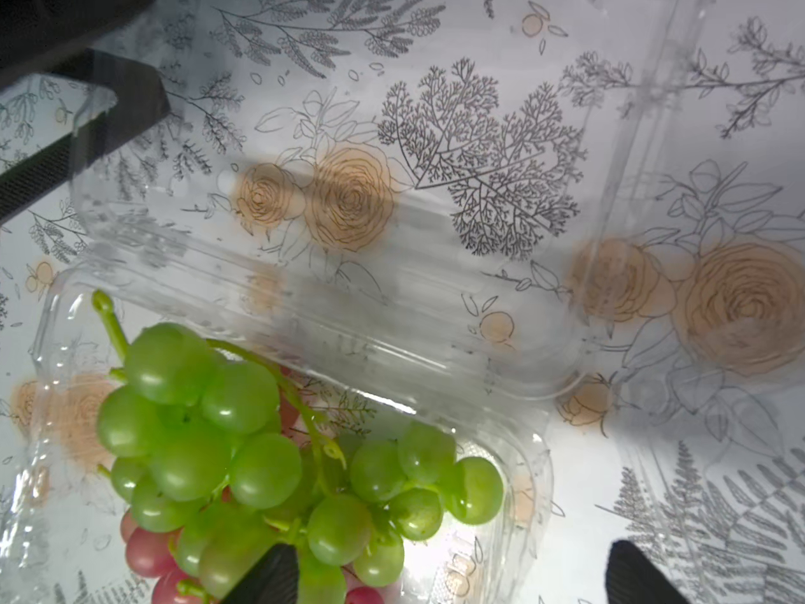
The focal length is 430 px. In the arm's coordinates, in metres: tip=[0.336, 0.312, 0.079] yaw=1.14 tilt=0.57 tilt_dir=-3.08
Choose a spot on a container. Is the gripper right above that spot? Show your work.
Container: pixel (374, 155)
Spot straight below the gripper: (488, 494)
Error right in the image ≈ -0.049 m
Error up in the image ≈ 0.115 m
Image right, in the arm's axes = (cos(yaw), sin(yaw)) = (cos(1.14), sin(1.14)) = (0.418, 0.909)
Image up, in the arm's axes = (-sin(yaw), cos(yaw)) = (-0.909, 0.418)
Move = error right × image right + error up × image up = -0.049 × (0.418, 0.909) + 0.115 × (-0.909, 0.418) = (-0.125, 0.004) m
New position = tip + move = (0.336, 0.312) + (-0.125, 0.004) = (0.211, 0.316) m
Length of the move = √((-0.125)² + 0.004²) = 0.125 m
Lined up (within 0.02 m)? 0.125 ≥ 0.02, so no
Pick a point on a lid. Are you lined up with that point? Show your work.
Lid: pixel (409, 132)
Spot straight below the gripper: (488, 494)
Error right in the image ≈ -0.035 m
Error up in the image ≈ 0.122 m
Image right, in the arm's axes = (cos(yaw), sin(yaw)) = (cos(1.14), sin(1.14)) = (0.418, 0.909)
Image up, in the arm's axes = (-sin(yaw), cos(yaw)) = (-0.909, 0.418)
Move = error right × image right + error up × image up = -0.035 × (0.418, 0.909) + 0.122 × (-0.909, 0.418) = (-0.126, 0.019) m
New position = tip + move = (0.336, 0.312) + (-0.126, 0.019) = (0.210, 0.331) m
Length of the move = √((-0.126)² + 0.019²) = 0.127 m
Lined up (within 0.02 m)? 0.127 ≥ 0.02, so no
